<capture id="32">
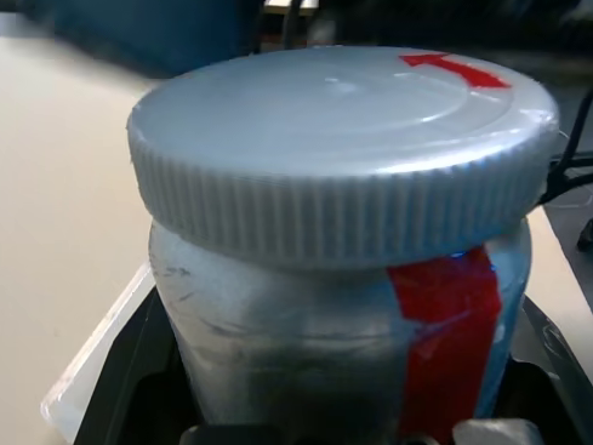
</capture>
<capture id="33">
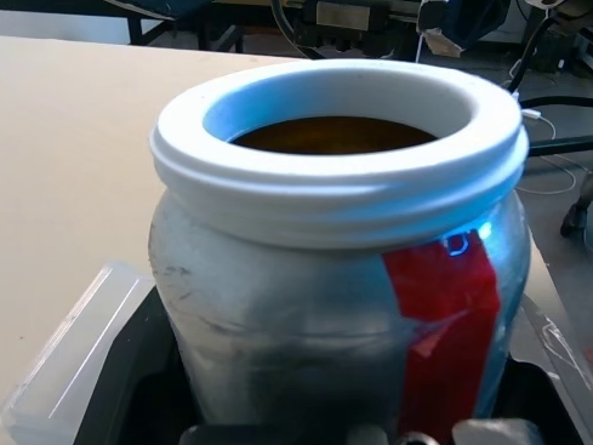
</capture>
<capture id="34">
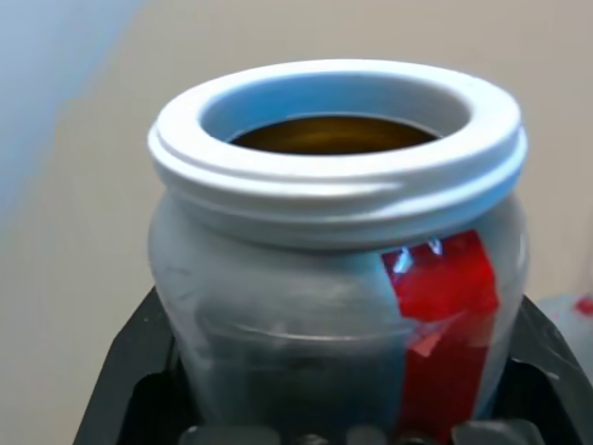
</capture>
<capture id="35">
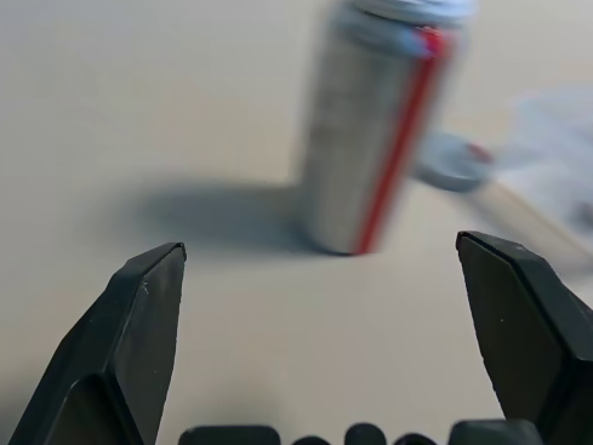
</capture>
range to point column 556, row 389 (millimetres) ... 80
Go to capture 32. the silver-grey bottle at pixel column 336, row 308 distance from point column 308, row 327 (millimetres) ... 5
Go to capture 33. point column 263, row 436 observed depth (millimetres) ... 61
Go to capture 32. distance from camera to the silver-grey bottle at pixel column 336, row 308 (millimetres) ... 62
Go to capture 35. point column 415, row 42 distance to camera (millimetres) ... 152
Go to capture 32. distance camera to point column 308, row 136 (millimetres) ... 61
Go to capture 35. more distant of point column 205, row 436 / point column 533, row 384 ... point column 533, row 384
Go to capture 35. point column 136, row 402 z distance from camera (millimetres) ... 83
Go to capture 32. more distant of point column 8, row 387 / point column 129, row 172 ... point column 129, row 172
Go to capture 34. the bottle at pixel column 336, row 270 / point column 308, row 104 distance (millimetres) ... 42
